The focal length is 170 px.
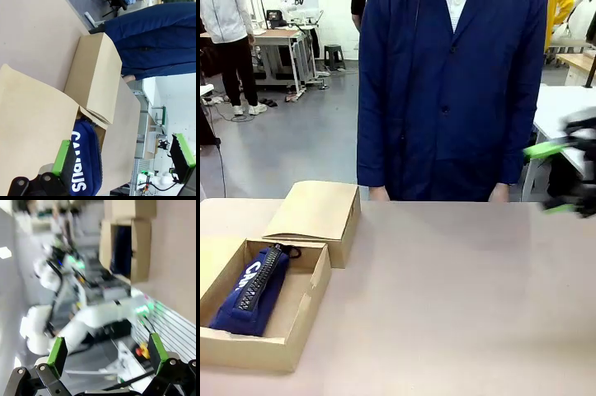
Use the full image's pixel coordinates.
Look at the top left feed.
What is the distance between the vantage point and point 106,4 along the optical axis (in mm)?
2204

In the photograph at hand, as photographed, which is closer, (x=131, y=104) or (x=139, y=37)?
(x=139, y=37)

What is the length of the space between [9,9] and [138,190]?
91.07 inches

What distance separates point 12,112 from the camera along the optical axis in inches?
10.54

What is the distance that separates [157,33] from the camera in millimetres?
708

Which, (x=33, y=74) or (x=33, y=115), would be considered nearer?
(x=33, y=115)

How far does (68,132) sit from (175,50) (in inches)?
24.84

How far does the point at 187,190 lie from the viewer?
0.070 m

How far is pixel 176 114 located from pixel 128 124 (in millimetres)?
2520

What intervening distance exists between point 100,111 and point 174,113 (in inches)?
121.76

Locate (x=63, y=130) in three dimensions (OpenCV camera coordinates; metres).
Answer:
(-0.073, 0.067, 0.350)

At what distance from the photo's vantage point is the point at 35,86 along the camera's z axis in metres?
0.305

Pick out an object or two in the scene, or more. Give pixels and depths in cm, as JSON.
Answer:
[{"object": "box", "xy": [24, 122], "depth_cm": 28.1}]

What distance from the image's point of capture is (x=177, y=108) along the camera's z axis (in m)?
3.179

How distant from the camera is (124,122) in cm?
95.0

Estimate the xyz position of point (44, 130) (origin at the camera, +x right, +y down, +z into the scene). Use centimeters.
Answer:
(-10.2, 6.1, 31.3)

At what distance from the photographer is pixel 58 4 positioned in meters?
0.428

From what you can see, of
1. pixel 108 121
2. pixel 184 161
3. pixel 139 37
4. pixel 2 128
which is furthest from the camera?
pixel 139 37
